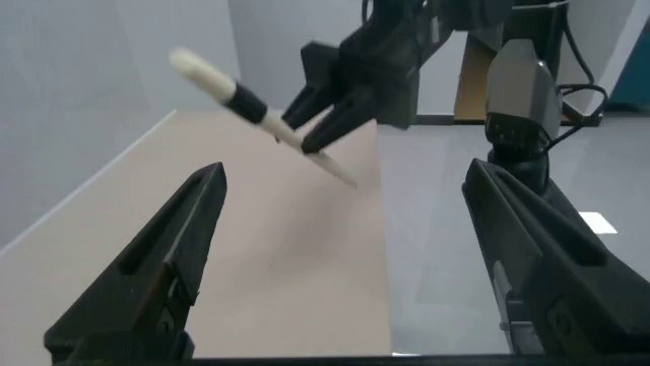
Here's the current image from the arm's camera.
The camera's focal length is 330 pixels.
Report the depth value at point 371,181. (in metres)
0.680
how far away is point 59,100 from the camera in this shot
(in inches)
24.7
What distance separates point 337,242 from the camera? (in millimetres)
537
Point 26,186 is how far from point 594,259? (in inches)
29.9
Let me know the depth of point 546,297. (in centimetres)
8.4
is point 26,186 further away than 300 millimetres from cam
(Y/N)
Y.
